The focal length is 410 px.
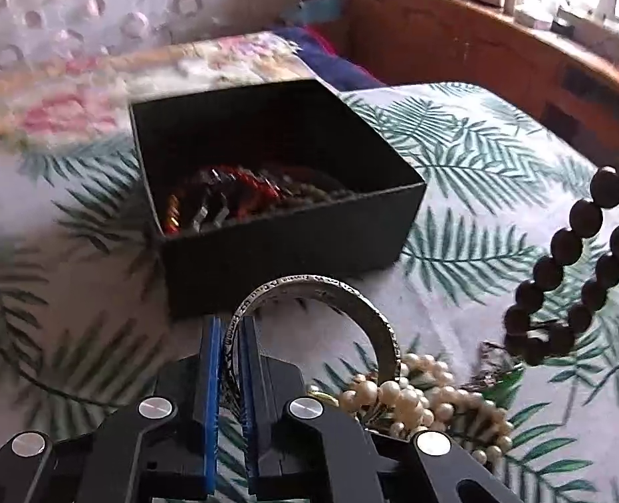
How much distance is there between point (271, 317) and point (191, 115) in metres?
0.136

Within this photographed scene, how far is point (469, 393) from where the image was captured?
164mm

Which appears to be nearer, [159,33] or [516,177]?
[516,177]

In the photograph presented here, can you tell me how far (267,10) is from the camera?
1.924m

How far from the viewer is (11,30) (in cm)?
128.3

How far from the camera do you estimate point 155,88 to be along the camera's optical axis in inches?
38.95

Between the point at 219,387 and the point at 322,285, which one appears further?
the point at 322,285

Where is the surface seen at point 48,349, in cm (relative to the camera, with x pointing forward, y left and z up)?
(16.1, 12.0, -4.9)

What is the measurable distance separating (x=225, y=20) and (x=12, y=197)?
1997 millimetres

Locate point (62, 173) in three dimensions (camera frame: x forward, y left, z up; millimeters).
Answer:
(252, 177, 56)

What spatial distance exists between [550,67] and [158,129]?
1.315 metres

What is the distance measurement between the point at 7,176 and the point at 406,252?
0.289 meters

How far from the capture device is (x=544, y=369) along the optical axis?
0.189 m

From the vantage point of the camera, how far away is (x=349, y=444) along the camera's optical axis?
70 mm

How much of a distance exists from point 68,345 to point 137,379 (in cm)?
4.0

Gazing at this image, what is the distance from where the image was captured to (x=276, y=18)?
1.974 meters

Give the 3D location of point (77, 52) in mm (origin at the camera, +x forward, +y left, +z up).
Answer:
(1554, 1075, 957)

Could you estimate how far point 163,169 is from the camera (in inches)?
9.63

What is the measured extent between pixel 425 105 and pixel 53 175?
346 mm

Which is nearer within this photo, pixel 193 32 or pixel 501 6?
pixel 501 6

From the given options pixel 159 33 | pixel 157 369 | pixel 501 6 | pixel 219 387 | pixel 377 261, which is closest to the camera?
pixel 219 387

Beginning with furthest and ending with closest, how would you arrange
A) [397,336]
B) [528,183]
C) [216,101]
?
[528,183]
[216,101]
[397,336]

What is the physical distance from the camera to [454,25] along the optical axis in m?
1.306
